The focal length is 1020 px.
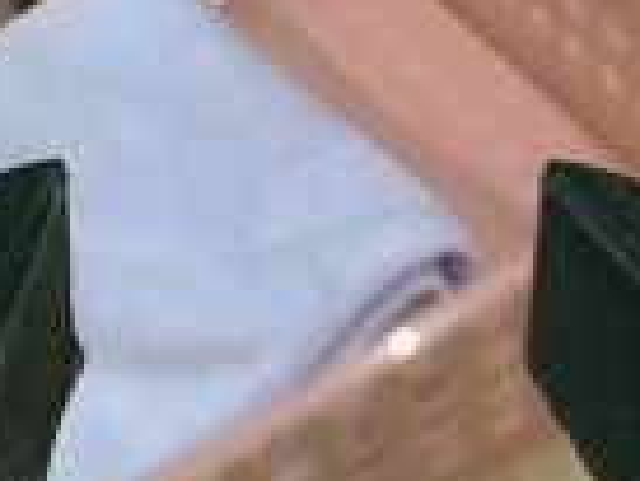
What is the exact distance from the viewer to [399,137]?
30.0 centimetres

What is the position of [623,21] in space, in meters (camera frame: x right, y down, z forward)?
(0.072, -0.053, 0.249)

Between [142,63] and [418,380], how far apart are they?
0.148 meters

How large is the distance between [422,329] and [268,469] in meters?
0.037

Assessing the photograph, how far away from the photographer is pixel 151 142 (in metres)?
0.278

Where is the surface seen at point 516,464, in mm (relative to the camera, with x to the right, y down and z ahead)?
(43, 50, 238)

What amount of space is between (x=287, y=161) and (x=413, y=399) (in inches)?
3.68

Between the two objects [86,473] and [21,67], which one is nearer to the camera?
[86,473]

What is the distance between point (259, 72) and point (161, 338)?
0.283 feet

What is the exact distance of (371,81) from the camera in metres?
0.315

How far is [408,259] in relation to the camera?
0.231 m

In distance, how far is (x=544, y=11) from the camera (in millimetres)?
278

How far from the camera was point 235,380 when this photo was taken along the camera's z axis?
23.2cm

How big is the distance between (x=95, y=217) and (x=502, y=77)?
4.95 inches

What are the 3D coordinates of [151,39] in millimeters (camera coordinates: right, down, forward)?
(-50, -59, 294)

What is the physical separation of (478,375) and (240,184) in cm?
9.3

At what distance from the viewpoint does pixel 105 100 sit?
28.8 centimetres

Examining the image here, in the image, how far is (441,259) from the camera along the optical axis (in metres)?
0.235

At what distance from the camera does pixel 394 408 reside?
18.9cm

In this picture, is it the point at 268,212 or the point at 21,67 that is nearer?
the point at 268,212
